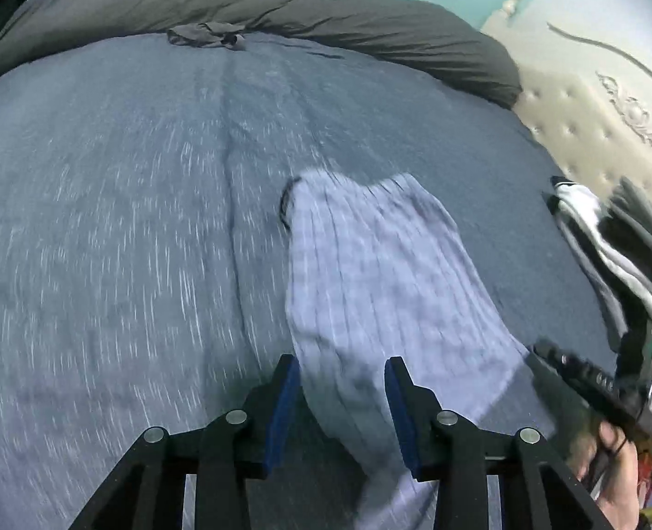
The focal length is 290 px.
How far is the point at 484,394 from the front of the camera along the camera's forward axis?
211 mm

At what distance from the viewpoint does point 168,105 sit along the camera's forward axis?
0.270 m

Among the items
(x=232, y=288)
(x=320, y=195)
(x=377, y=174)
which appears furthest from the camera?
(x=377, y=174)

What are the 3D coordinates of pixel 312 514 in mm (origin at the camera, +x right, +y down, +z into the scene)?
(-11, 158, 131)

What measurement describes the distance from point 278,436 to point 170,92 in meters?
0.399

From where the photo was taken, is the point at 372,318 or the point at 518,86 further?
the point at 518,86

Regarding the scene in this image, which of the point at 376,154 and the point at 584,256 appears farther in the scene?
the point at 584,256

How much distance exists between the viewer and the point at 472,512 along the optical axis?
3.6 centimetres

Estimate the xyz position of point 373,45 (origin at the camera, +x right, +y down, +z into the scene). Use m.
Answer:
(0.111, -0.568, 0.564)

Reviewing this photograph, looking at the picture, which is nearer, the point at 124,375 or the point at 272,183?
the point at 124,375

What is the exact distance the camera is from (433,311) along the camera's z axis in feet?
0.753

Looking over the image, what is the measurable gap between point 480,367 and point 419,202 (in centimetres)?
17.5

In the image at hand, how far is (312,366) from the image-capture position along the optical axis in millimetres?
173

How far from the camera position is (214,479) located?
4.9 cm

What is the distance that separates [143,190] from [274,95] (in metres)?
0.242

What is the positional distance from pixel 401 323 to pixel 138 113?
0.363 m

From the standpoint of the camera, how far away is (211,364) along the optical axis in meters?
0.161

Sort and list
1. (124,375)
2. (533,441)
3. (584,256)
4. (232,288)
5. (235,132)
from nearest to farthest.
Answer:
(533,441), (124,375), (232,288), (235,132), (584,256)

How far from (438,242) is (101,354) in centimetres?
30.3

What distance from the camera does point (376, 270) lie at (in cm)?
22.5

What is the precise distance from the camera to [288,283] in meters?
0.205

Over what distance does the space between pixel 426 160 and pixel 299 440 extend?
38.5cm

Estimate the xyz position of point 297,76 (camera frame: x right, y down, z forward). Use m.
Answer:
(-0.051, -0.323, 0.409)
